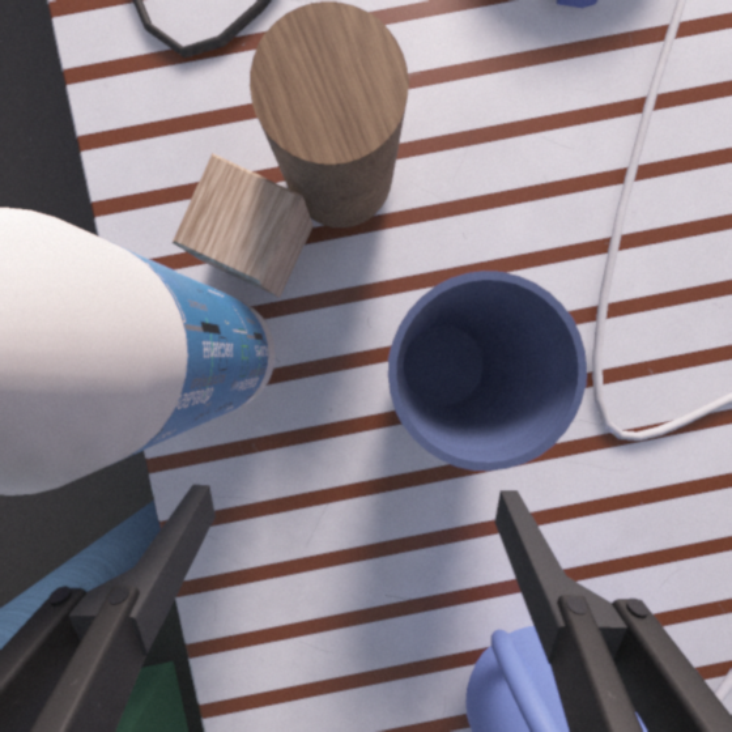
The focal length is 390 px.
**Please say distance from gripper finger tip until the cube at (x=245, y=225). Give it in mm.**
Around 123 millimeters to the cube at (x=245, y=225).

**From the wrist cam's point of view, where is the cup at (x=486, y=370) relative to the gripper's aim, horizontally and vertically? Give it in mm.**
Adjust 66 millimeters right and 20 millimeters up.

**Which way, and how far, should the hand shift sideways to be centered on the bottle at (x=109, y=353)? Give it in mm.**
That's 47 millimeters left.

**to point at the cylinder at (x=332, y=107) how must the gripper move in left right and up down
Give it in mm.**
Adjust 8 millimeters left and 132 millimeters up.

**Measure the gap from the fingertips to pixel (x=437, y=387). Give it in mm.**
That's about 88 millimeters.

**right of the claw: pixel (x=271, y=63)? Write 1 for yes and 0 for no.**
0

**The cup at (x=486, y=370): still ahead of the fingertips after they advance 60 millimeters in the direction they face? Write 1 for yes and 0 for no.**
1

